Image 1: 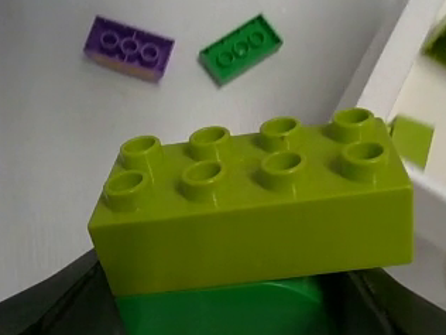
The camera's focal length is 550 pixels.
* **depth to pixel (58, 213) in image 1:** 0.417 m
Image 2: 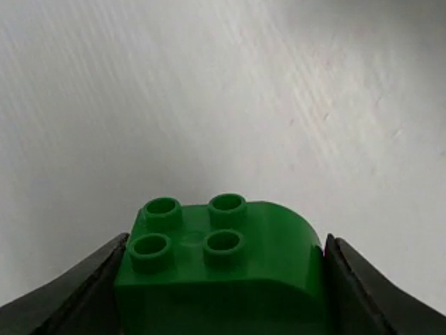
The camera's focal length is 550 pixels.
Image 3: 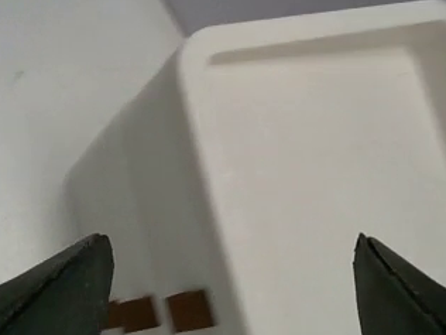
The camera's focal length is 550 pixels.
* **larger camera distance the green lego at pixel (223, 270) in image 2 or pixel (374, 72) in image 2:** Pixel (374, 72) in image 2
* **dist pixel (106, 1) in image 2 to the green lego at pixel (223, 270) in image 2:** 0.195 m
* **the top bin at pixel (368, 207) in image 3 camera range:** 0.316 m
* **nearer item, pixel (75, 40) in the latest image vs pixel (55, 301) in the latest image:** Pixel (55, 301) in the latest image
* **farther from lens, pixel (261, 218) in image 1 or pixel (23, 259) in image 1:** Pixel (23, 259) in image 1
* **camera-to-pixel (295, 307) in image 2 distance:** 0.115 m
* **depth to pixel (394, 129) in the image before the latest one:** 0.278 m
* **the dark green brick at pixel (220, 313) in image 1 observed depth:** 0.118 m
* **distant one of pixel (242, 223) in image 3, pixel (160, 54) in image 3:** Pixel (160, 54) in image 3
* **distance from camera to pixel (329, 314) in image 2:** 0.121 m
